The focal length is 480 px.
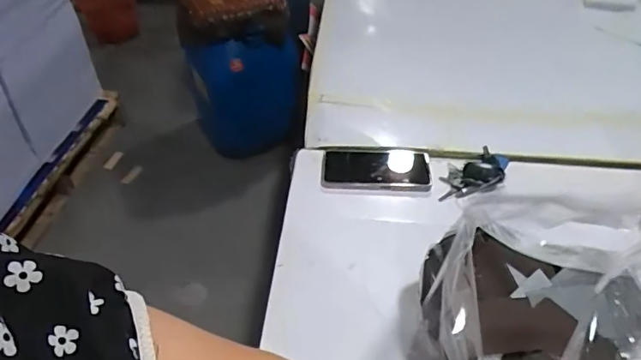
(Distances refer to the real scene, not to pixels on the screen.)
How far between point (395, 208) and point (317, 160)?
0.515 feet

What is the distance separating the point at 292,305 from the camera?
61.1cm

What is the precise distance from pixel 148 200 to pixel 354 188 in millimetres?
1205

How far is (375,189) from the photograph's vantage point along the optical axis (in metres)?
0.74

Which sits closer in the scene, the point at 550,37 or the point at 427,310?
the point at 427,310

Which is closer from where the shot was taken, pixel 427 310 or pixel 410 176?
pixel 427 310

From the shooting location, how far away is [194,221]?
5.600 feet

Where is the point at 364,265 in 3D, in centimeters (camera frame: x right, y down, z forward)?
(5.9, 11.4, 64.2)

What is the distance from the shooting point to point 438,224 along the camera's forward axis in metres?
0.68

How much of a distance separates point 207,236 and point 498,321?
4.501 feet

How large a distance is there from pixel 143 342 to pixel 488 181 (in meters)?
0.59

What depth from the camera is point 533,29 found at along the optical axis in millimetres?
1380

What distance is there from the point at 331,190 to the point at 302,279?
159mm

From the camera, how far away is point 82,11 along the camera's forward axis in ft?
8.28

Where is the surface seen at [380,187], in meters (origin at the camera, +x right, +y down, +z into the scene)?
(0.094, 0.011, 0.744)

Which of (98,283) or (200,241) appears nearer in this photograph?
(98,283)

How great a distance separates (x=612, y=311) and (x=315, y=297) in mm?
329

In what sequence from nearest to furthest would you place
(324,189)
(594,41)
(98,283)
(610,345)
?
(98,283)
(610,345)
(324,189)
(594,41)

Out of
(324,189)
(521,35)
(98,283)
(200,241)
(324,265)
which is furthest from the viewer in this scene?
(200,241)

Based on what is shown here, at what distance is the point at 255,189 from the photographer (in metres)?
1.74

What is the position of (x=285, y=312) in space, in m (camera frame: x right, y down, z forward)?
(-0.044, 0.167, 0.604)

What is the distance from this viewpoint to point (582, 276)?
1.491 feet

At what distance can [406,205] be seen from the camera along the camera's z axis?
0.72 metres
